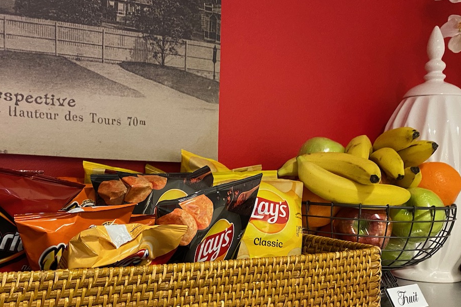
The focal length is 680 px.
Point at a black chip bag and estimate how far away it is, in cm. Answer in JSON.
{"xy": [149, 187], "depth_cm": 77.8}
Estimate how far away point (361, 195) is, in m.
0.943
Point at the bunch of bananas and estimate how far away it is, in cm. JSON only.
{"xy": [366, 169], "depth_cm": 92.6}
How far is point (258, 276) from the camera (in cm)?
71.0
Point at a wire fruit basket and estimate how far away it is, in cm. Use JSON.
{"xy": [383, 229], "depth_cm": 94.0}
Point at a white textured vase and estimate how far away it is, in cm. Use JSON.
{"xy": [452, 150], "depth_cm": 111.1}
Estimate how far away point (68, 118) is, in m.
0.935
